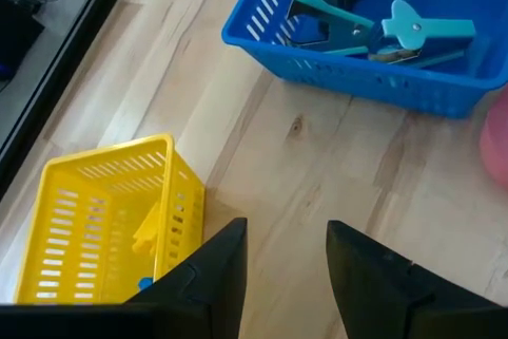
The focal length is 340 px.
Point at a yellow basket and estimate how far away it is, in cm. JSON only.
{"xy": [118, 228], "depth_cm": 27.2}
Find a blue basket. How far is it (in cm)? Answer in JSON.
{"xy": [441, 90], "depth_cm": 15.8}
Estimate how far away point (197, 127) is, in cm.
27.5
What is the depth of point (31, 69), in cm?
229.8
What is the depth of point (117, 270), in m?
0.259
